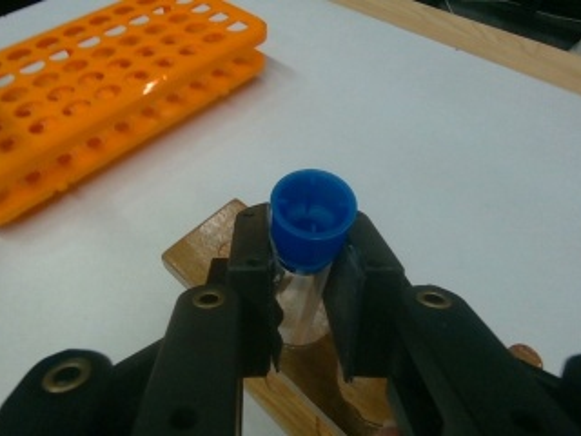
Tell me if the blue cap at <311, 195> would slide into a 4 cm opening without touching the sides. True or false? true
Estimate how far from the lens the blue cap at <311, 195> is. Its depth is about 8.5 cm.
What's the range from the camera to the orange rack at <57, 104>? 24.9 cm from the camera.
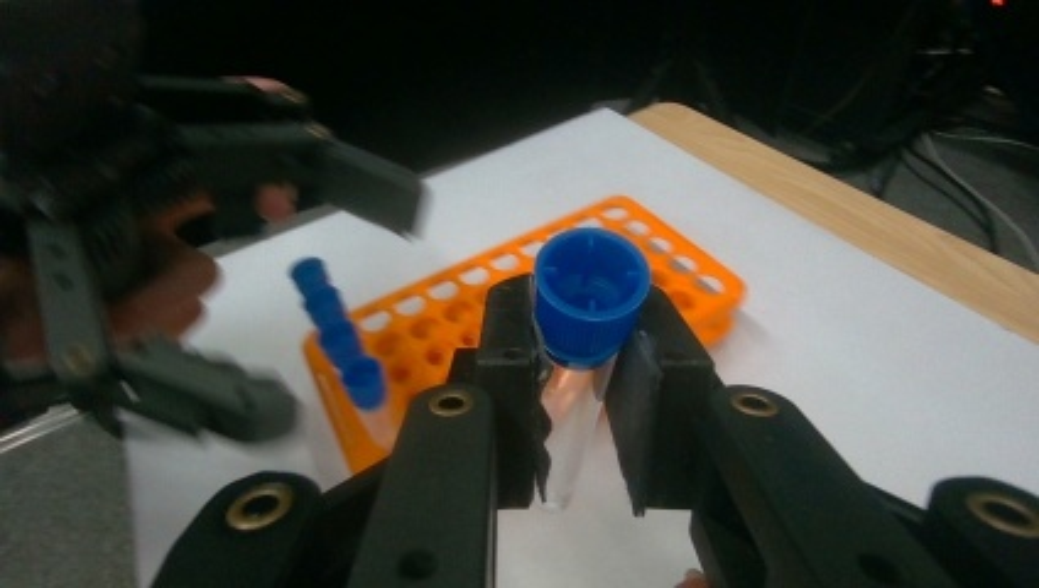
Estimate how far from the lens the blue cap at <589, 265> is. Its depth is about 8.5 cm.
